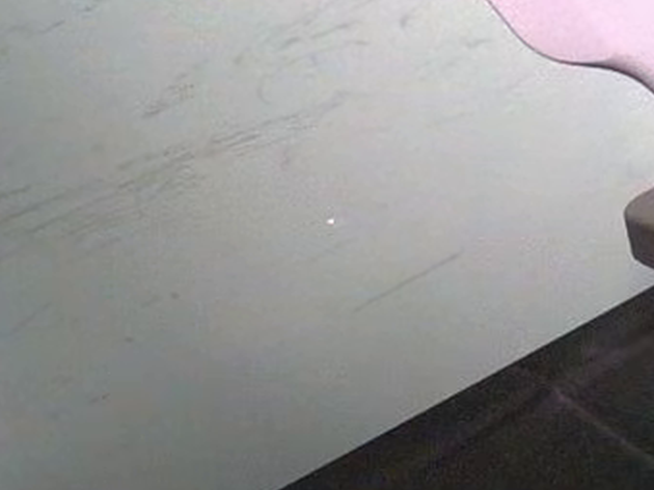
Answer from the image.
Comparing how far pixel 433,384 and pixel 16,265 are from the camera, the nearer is pixel 16,265.
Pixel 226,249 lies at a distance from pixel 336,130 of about 14.6 centimetres.
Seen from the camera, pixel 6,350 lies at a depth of 63.7 centimetres.
